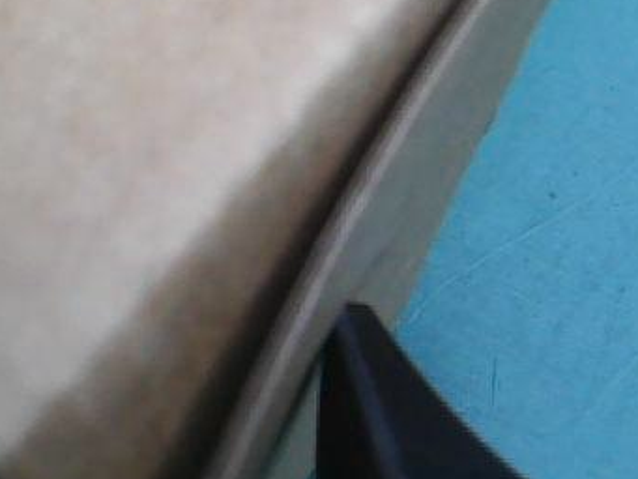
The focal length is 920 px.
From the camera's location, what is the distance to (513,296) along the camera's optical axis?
0.266m

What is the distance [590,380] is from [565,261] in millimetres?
33

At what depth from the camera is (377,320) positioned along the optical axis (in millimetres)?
115

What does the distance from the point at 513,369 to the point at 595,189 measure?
5.8 centimetres

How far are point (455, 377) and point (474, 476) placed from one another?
177 millimetres

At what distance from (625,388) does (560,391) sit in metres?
0.016

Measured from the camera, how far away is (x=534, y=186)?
27.7cm

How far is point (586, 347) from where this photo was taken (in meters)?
0.262

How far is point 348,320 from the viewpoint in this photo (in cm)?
11.4

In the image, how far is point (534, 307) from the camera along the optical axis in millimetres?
265

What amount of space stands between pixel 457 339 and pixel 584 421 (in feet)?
0.120

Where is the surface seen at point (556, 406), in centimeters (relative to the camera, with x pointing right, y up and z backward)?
(6.1, -4.3, -25.7)

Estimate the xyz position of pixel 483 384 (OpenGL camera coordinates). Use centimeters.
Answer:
(4.3, -3.8, -25.9)

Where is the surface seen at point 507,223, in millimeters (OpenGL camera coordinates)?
(54, 5, -274)

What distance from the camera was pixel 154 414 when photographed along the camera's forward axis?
3.25 inches

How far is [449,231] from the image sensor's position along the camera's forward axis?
0.274 metres

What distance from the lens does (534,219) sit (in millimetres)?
274
